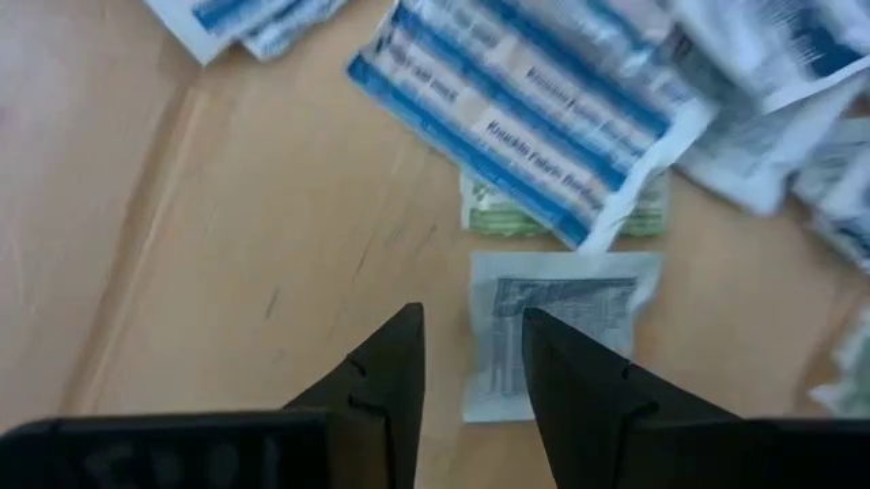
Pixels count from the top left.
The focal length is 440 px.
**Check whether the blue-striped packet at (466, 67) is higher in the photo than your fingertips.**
yes

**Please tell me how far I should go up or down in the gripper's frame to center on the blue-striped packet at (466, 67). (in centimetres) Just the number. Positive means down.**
-6.1

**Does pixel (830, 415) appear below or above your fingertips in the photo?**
below

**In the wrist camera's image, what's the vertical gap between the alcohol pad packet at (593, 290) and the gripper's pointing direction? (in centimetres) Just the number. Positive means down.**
-0.5

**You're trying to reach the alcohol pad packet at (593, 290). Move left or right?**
right

